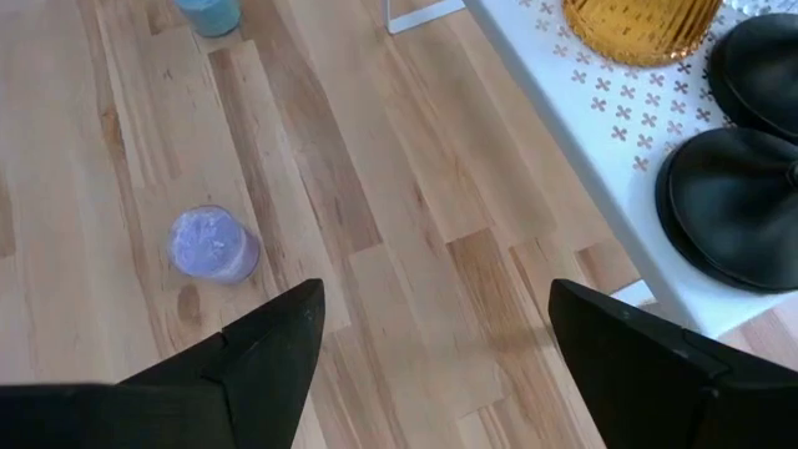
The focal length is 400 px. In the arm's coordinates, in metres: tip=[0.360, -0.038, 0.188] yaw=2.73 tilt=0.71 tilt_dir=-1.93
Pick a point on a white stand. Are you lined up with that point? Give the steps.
White stand: pixel (408, 20)
Spot straight below the gripper: (434, 345)
Gap right in the picture ≈ -0.018 m
Gap up in the picture ≈ 0.296 m
Picture right, in the arm's axes = (cos(yaw), sin(yaw)) = (cos(2.73), sin(2.73)) = (-0.916, 0.400)
Picture up, in the arm's axes = (-sin(yaw), cos(yaw)) = (-0.400, -0.916)
Move = gap right × picture right + gap up × picture up = -0.018 × (-0.916, 0.400) + 0.296 × (-0.400, -0.916) = (-0.102, -0.278) m
Target = tip + move = (0.360, -0.038) + (-0.102, -0.278) = (0.258, -0.316) m
Length of the move = √((-0.102)² + (-0.278)²) = 0.296 m
Lined up (within 0.02 m)? 0.296 ≥ 0.02, so no
